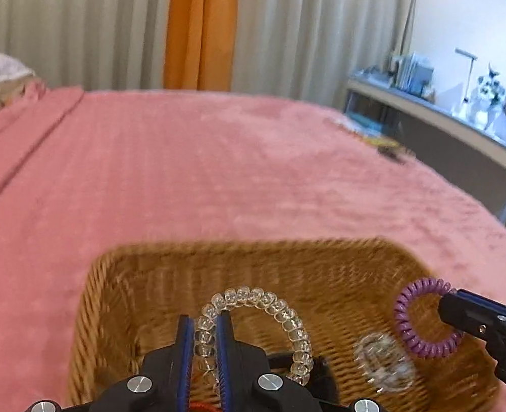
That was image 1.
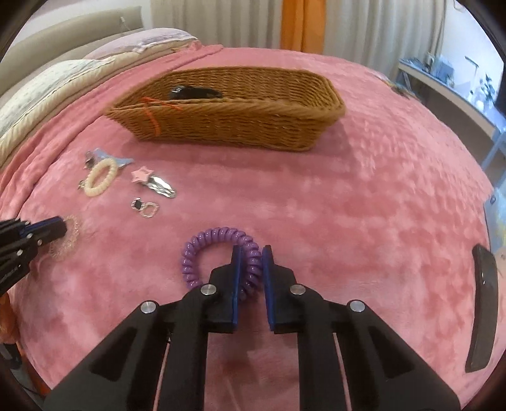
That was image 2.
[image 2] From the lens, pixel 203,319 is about 0.06 m away.
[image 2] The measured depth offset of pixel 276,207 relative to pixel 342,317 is 0.09 m.
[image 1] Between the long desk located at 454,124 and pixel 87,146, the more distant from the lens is the long desk located at 454,124.
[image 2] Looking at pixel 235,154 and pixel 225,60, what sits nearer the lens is pixel 235,154.
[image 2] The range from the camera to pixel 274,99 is 0.28 m.
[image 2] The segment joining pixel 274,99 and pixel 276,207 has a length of 0.22 m.
